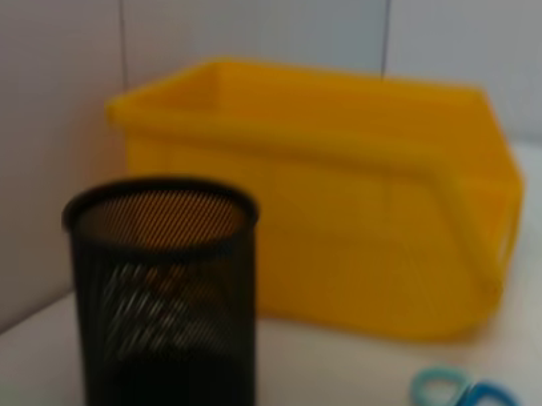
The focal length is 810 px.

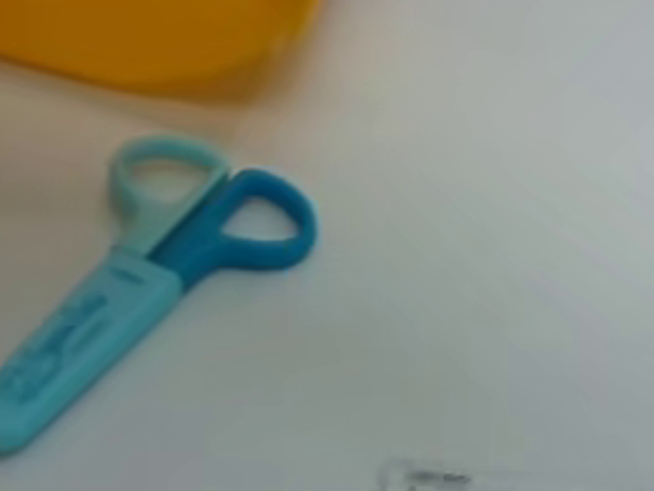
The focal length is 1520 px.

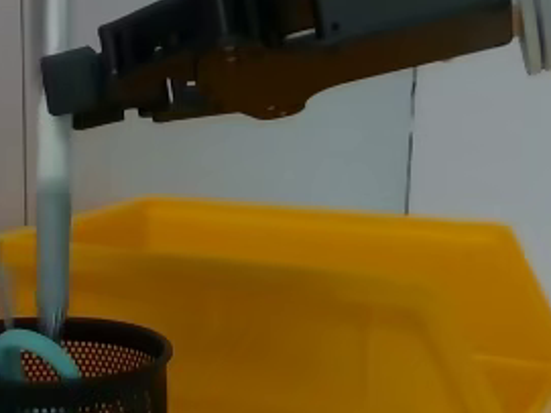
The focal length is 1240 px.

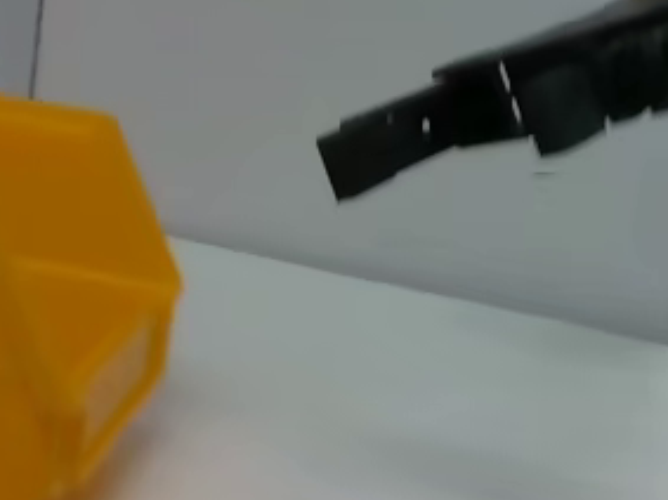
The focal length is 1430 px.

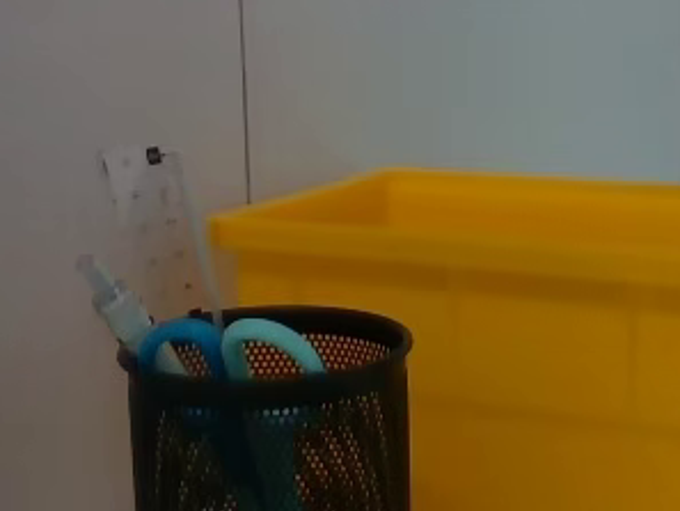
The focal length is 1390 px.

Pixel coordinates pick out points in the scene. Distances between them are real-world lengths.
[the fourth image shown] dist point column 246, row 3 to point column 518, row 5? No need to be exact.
0.16 m
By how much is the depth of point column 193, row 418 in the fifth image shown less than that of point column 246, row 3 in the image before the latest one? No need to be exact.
0.46 m
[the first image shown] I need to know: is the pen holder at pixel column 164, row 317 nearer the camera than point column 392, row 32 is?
Yes
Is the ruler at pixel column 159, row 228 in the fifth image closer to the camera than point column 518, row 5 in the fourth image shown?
Yes
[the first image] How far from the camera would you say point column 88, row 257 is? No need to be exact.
0.33 m
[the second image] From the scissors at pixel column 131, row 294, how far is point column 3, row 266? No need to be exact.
0.03 m
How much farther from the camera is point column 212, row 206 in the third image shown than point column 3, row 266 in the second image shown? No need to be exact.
0.27 m
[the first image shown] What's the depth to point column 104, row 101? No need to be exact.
0.49 m
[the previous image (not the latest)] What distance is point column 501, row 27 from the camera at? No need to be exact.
0.80 m
